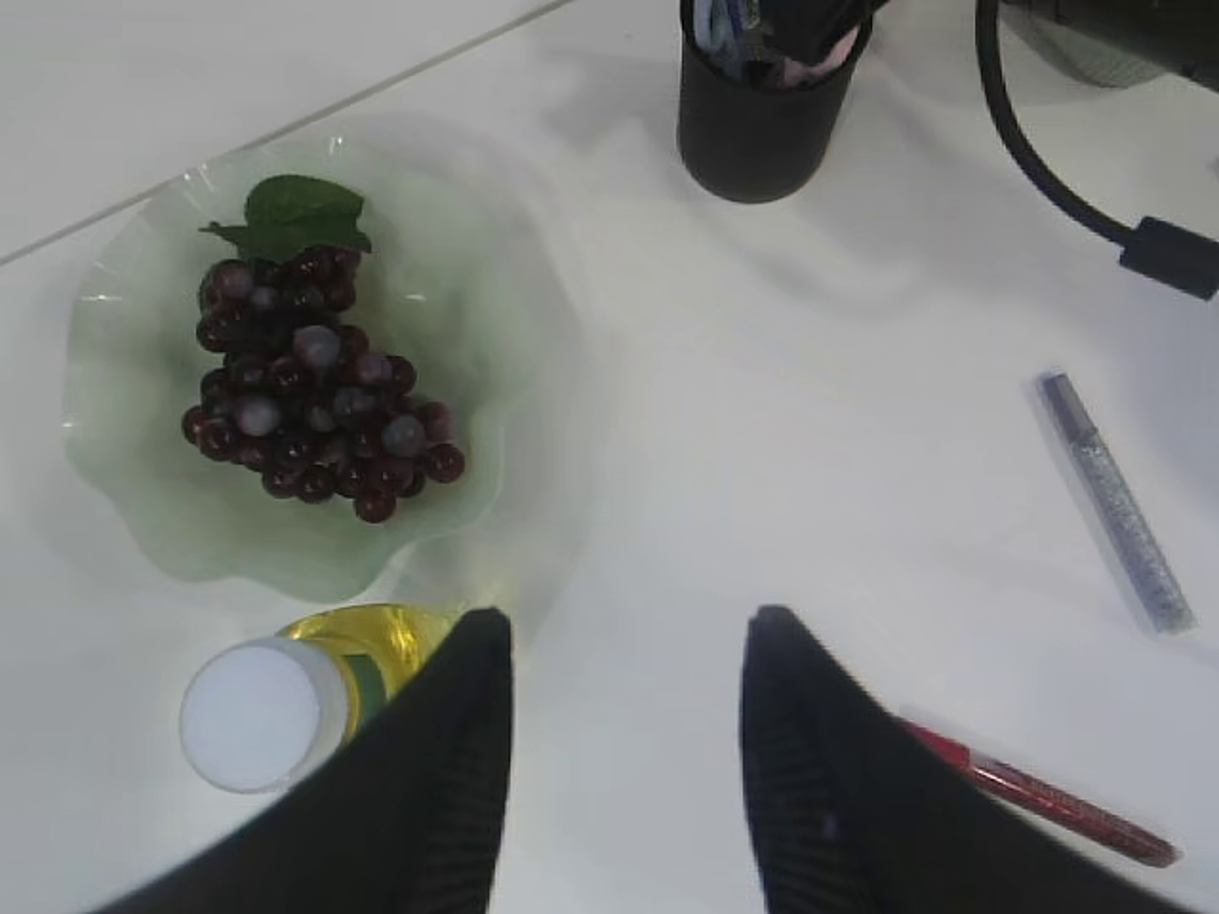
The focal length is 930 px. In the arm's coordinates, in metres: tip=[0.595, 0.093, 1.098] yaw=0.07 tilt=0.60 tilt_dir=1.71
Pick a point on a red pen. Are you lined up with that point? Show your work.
Red pen: at (1000, 781)
Going straight down, the gripper lands at: (647, 651)
Error right in the picture ≈ 0.158 m
Error up in the picture ≈ -0.053 m
Picture right, in the arm's axes = (cos(yaw), sin(yaw)) = (cos(0.07), sin(0.07)) = (0.998, 0.070)
Picture up, in the arm's axes = (-sin(yaw), cos(yaw)) = (-0.070, 0.998)
Move = error right × picture right + error up × picture up = 0.158 × (0.998, 0.070) + (-0.053) × (-0.070, 0.998) = (0.161, -0.042) m
Goal = tip + move = (0.595, 0.093) + (0.161, -0.042) = (0.756, 0.051) m
Length of the move = √(0.161² + (-0.042)²) = 0.166 m
Lined up (within 0.02 m)? 0.166 ≥ 0.02, so no
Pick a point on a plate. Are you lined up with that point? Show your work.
Plate: at (446, 299)
Going straight down, the gripper lands at: (647, 651)
Error right in the picture ≈ -0.103 m
Error up in the picture ≈ 0.175 m
Picture right, in the arm's axes = (cos(yaw), sin(yaw)) = (cos(0.07), sin(0.07)) = (0.998, 0.070)
Picture up, in the arm's axes = (-sin(yaw), cos(yaw)) = (-0.070, 0.998)
Move = error right × picture right + error up × picture up = -0.103 × (0.998, 0.070) + 0.175 × (-0.070, 0.998) = (-0.115, 0.167) m
Goal = tip + move = (0.595, 0.093) + (-0.115, 0.167) = (0.480, 0.260) m
Length of the move = √((-0.115)² + 0.167²) = 0.203 m
Lined up (within 0.02 m)? 0.203 ≥ 0.02, so no
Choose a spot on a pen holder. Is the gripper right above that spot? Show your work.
Pen holder: at (751, 141)
Going straight down, the gripper lands at: (647, 651)
Error right in the picture ≈ 0.048 m
Error up in the picture ≈ 0.233 m
Picture right, in the arm's axes = (cos(yaw), sin(yaw)) = (cos(0.07), sin(0.07)) = (0.998, 0.070)
Picture up, in the arm's axes = (-sin(yaw), cos(yaw)) = (-0.070, 0.998)
Move = error right × picture right + error up × picture up = 0.048 × (0.998, 0.070) + 0.233 × (-0.070, 0.998) = (0.032, 0.236) m
Goal = tip + move = (0.595, 0.093) + (0.032, 0.236) = (0.627, 0.329) m
Length of the move = √(0.032² + 0.236²) = 0.238 m
Lined up (within 0.02 m)? 0.238 ≥ 0.02, so no
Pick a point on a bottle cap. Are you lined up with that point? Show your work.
Bottle cap: at (263, 709)
Going straight down, the gripper lands at: (647, 651)
Error right in the picture ≈ -0.100 m
Error up in the picture ≈ -0.014 m
Picture right, in the arm's axes = (cos(yaw), sin(yaw)) = (cos(0.07), sin(0.07)) = (0.998, 0.070)
Picture up, in the arm's axes = (-sin(yaw), cos(yaw)) = (-0.070, 0.998)
Move = error right × picture right + error up × picture up = -0.100 × (0.998, 0.070) + (-0.014) × (-0.070, 0.998) = (-0.099, -0.021) m
Goal = tip + move = (0.595, 0.093) + (-0.099, -0.021) = (0.496, 0.072) m
Length of the move = √((-0.099)² + (-0.021)²) = 0.101 m
Lined up (within 0.02 m)? 0.101 ≥ 0.02, so no
